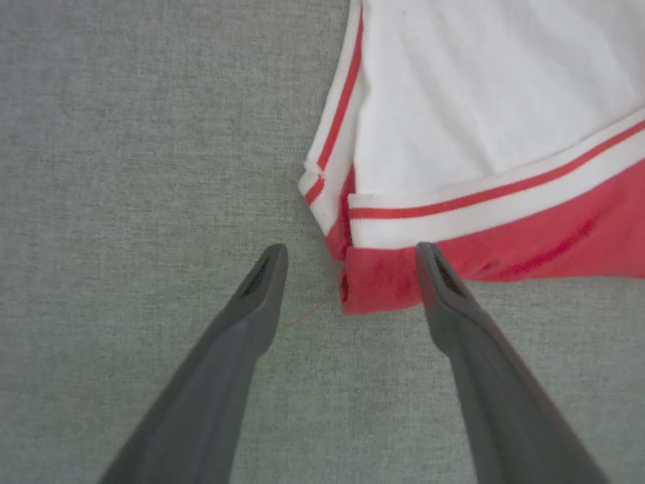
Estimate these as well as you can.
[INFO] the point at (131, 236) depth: 12.1 cm.
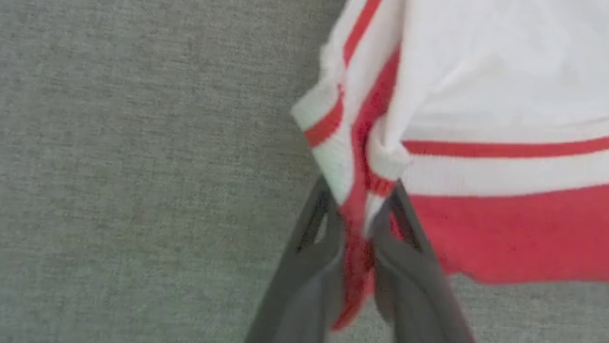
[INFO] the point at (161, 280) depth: 13.6 cm.
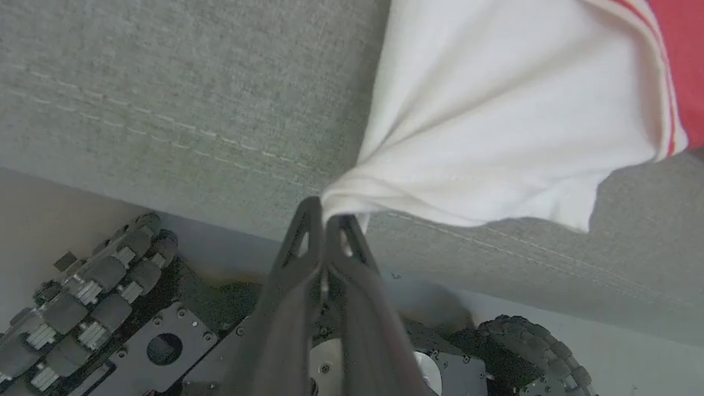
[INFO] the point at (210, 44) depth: 9.6 cm.
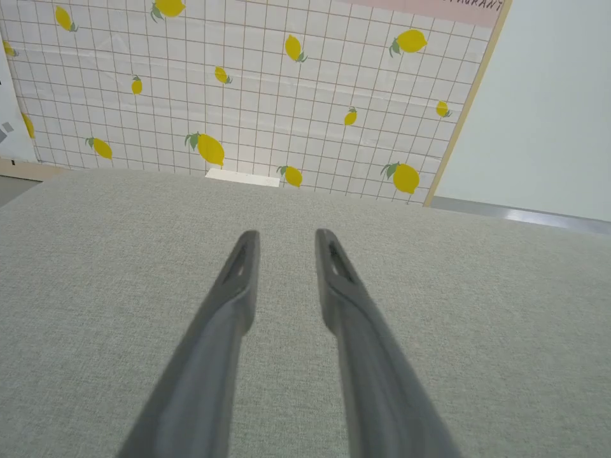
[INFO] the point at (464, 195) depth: 121.0 cm.
